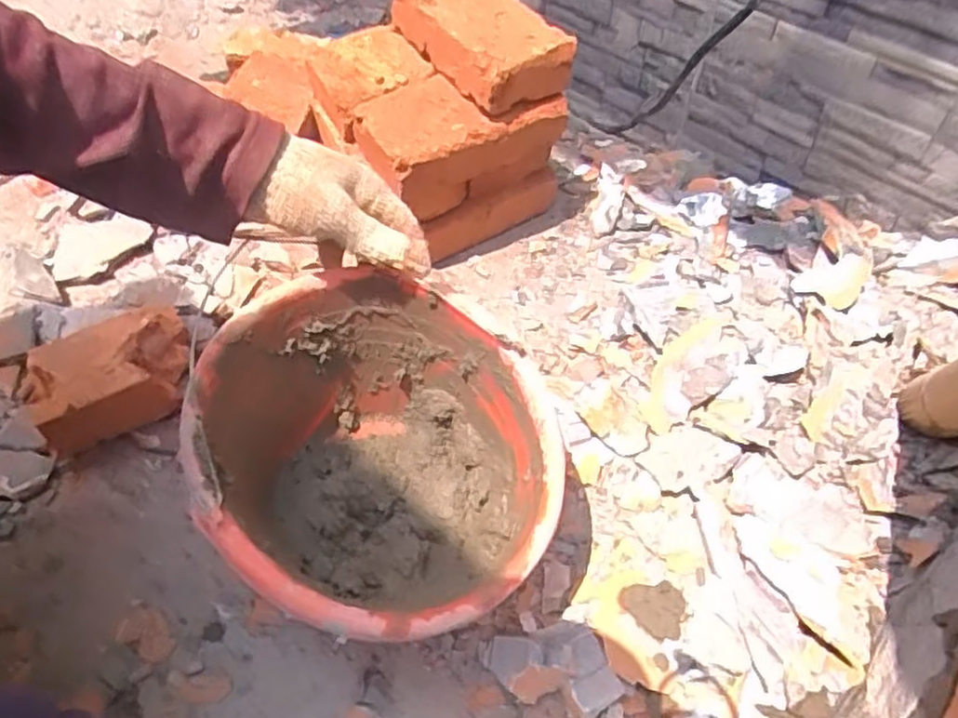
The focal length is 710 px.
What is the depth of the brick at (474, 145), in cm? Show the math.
Edges: (379, 175), (562, 95)
True size ≈ 20.6 cm
Apparent size = sqrt((562 - 379)^2 + (175 - 95)^2) = 200 px
Distance = focal length * true size / apparent size = 710 * 20.6 / 200 = 73.1 cm
